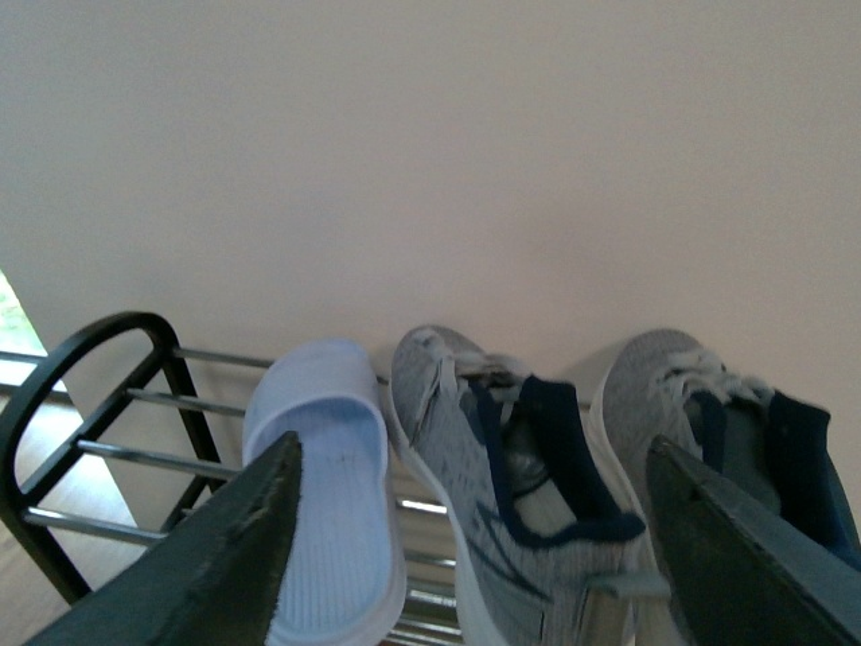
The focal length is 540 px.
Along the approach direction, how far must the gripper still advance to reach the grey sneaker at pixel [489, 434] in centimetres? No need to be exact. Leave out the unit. 13
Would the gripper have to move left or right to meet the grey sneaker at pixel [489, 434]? right
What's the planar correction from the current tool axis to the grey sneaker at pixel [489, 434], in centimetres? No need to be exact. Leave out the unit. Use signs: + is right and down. [2, 11]
